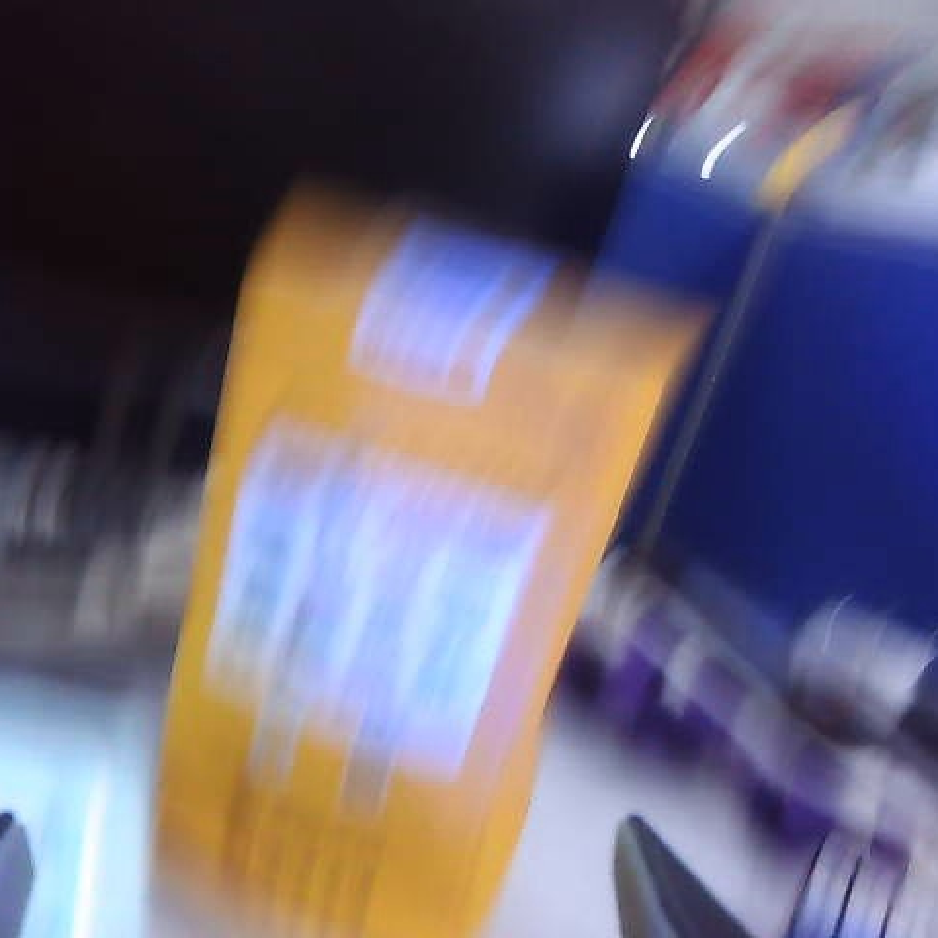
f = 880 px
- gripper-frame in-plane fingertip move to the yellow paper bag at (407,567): right 1 cm and down 11 cm
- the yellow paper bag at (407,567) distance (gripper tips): 24 cm
